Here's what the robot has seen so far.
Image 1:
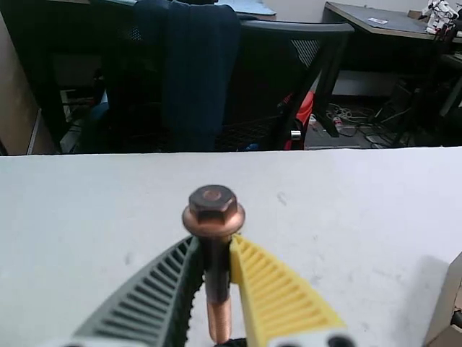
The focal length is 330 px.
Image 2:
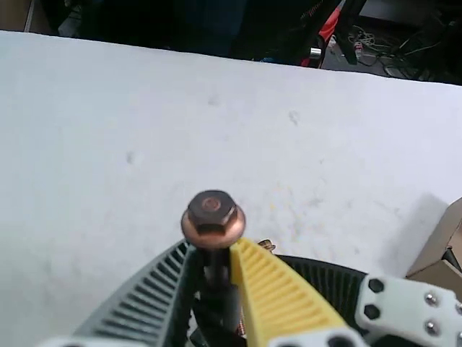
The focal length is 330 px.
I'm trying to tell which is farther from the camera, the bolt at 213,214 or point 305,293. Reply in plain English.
Given the bolt at 213,214 and point 305,293, the farther one from the lens is the bolt at 213,214.
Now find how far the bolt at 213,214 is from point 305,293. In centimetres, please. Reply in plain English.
From point 305,293 to the bolt at 213,214 it is 4.1cm.
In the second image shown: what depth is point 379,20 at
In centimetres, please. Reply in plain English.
Along the camera's viewing axis, point 379,20 is 225.4cm out.
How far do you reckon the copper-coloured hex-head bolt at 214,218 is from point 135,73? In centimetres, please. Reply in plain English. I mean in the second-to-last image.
The copper-coloured hex-head bolt at 214,218 and point 135,73 sit about 70.2cm from each other.
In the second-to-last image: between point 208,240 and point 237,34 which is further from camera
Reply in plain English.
In terms of distance to the camera, between point 208,240 and point 237,34 the larger belongs to point 237,34.
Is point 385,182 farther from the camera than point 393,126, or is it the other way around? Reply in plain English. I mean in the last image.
Depth comparison of point 385,182 and point 393,126: the farther is point 393,126.
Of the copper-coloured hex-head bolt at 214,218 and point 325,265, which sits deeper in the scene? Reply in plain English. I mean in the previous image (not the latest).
Of the two, the copper-coloured hex-head bolt at 214,218 and point 325,265, the farther is point 325,265.
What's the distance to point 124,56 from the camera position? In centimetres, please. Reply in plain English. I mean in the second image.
From the lens, point 124,56 is about 47.2cm away.
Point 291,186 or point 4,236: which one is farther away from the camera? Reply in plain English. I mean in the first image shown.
Comparing how far point 291,186 and point 4,236 are from the camera, the farther is point 291,186.
